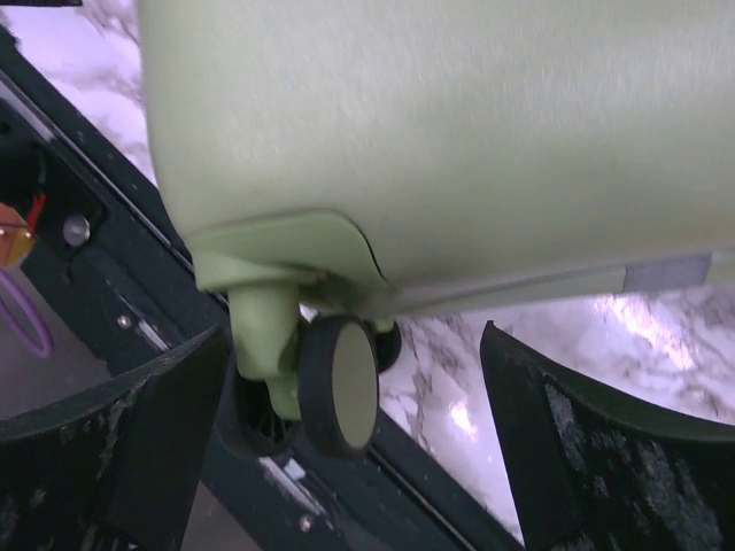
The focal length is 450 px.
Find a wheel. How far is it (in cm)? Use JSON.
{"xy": [345, 385], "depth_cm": 16.1}
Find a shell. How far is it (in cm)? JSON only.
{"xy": [459, 127], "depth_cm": 11.3}
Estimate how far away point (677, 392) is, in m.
0.294
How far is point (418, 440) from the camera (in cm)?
33.8
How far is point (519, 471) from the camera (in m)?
0.111
